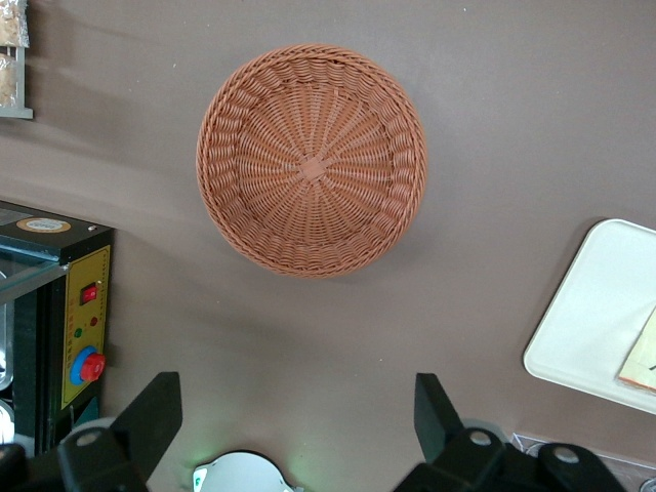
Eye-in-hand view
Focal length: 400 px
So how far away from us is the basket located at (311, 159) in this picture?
54.1 centimeters
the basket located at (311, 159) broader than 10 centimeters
yes
